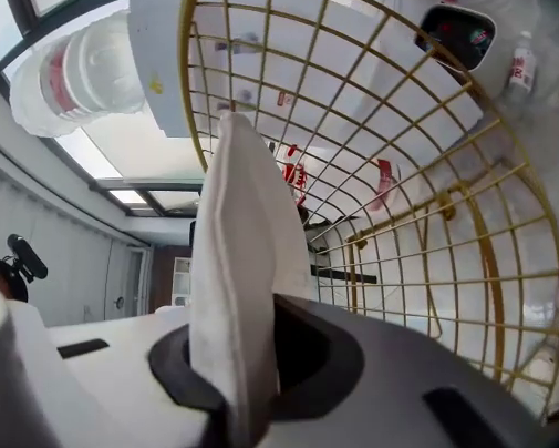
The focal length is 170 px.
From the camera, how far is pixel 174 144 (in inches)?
45.12

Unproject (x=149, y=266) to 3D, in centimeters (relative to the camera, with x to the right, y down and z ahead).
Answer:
(-274.7, 96.2, 291.2)

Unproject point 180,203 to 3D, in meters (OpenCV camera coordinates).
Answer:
(-1.499, -0.306, 2.263)

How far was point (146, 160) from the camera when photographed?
1.24 metres

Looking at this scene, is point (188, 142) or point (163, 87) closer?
point (163, 87)

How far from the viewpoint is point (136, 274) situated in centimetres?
281.6

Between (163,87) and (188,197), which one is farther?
(188,197)

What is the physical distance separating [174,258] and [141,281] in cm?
84.9

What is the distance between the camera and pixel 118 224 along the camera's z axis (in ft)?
6.53

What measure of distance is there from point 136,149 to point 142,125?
1.031ft

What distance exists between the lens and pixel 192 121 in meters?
0.22

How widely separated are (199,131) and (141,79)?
154 millimetres

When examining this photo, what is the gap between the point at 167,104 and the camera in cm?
23.4

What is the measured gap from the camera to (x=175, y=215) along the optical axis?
2.44 m

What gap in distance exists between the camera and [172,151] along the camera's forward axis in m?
1.21

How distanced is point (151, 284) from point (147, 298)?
321 mm

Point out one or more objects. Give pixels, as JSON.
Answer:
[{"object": "cushion", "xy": [238, 234]}]

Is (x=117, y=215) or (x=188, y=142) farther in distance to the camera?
(x=117, y=215)
